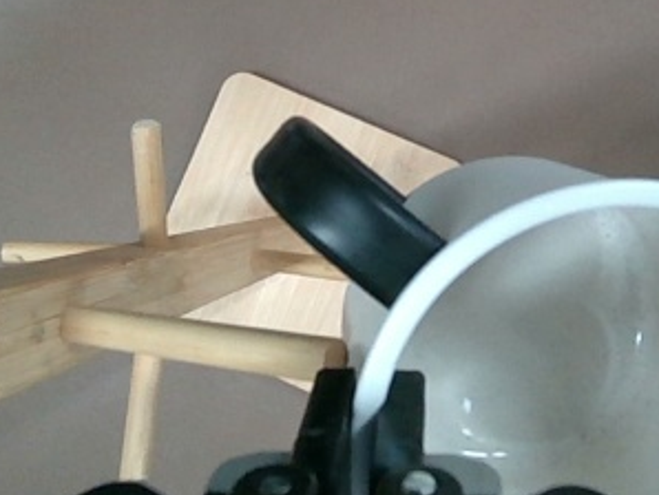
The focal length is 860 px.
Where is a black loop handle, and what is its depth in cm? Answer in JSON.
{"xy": [352, 215], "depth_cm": 15.6}
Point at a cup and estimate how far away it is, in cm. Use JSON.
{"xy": [631, 341], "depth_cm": 22.0}
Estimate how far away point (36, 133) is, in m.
0.545
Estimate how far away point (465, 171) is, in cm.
24.1
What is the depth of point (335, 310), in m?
0.514
